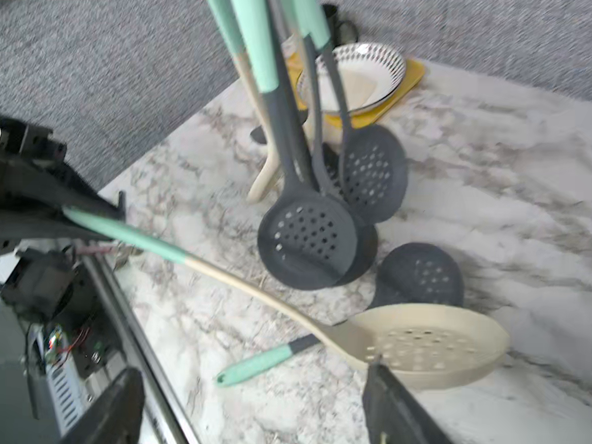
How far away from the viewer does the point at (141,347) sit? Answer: ~502 mm
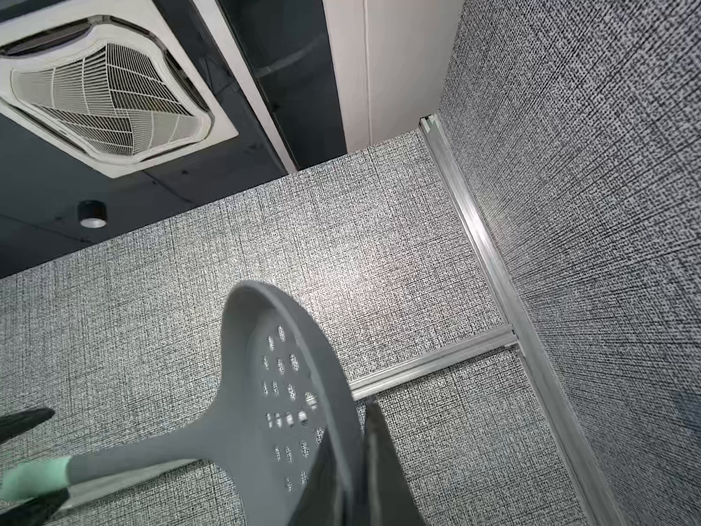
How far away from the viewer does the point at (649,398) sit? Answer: ~361 mm
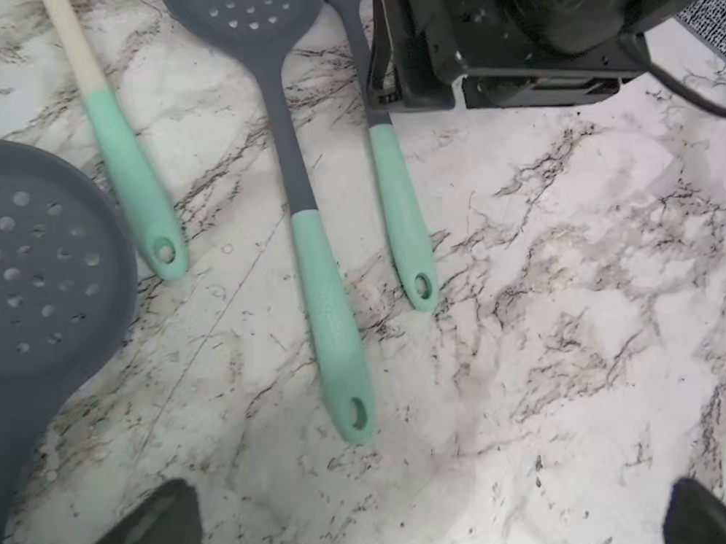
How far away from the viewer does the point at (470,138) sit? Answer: ~300 mm
